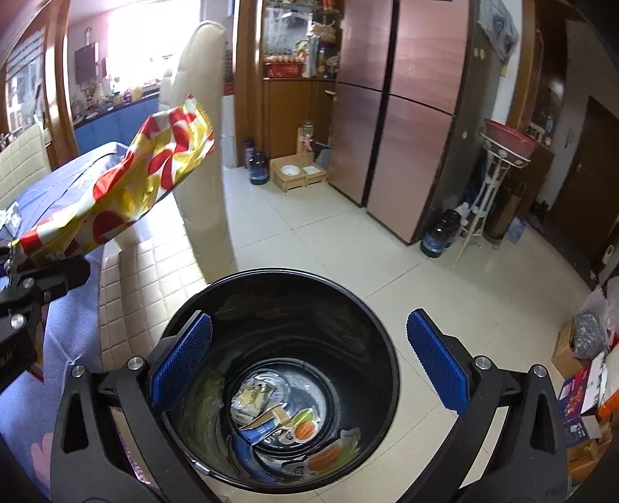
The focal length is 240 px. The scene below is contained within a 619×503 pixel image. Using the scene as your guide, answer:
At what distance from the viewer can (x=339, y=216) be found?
149.4cm

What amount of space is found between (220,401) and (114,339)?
0.31 meters

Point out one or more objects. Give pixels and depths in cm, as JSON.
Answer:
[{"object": "scraps", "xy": [279, 418], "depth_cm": 31.2}, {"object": "black trash bin", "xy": [282, 372], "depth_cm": 37.5}]

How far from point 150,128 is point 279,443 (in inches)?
16.73

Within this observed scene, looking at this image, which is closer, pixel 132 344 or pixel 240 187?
pixel 132 344

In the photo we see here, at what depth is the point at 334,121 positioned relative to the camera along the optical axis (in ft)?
4.69

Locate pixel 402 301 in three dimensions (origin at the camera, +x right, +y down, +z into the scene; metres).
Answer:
(0.438, 0.246, 1.040)

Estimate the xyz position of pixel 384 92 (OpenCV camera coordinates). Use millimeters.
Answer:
(400, -827, 1023)

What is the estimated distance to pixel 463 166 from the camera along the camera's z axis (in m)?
1.11

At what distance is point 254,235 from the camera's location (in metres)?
1.30

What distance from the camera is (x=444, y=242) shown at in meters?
1.22

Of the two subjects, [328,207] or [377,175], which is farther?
[328,207]

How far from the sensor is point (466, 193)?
1.36 meters

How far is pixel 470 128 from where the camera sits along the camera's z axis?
0.91 m

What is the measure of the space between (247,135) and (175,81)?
5.995ft

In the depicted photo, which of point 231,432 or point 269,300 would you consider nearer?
point 269,300

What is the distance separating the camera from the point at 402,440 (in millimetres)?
585

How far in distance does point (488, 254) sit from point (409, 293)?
0.82 meters
